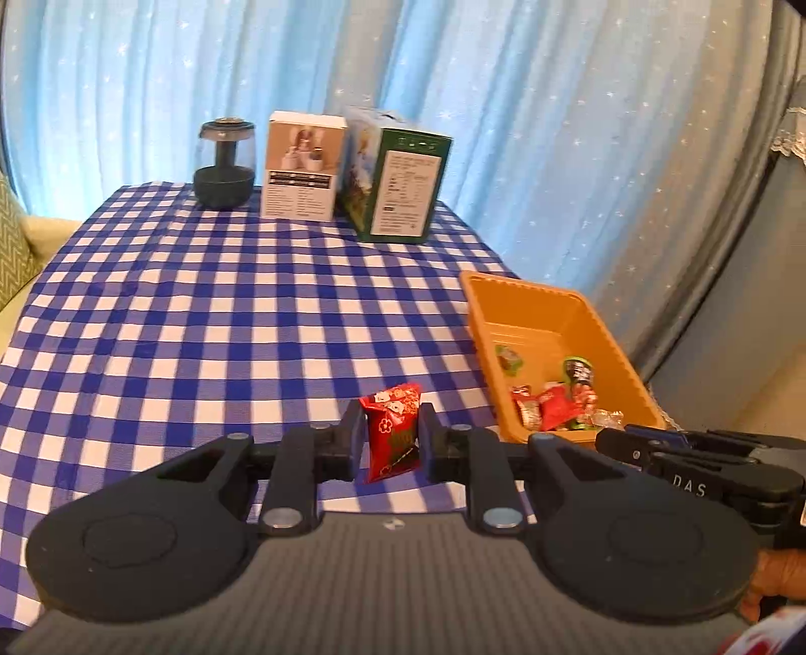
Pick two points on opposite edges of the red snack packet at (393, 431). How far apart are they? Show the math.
Actual size: about 3.6 cm
Edge pixels: (389, 388), (398, 475)
Apparent size = sqrt((398 - 389)^2 + (475 - 388)^2) = 87 px
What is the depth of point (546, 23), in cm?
65.3
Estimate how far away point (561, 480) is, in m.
0.069
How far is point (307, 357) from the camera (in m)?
0.403
